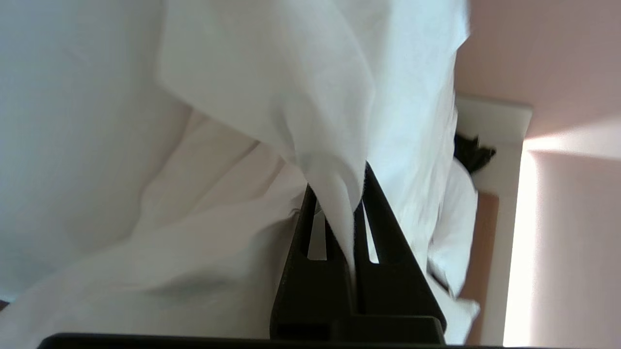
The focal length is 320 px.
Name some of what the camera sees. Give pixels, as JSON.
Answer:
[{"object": "duvet", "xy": [291, 87]}]

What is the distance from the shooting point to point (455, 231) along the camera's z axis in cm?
178.9
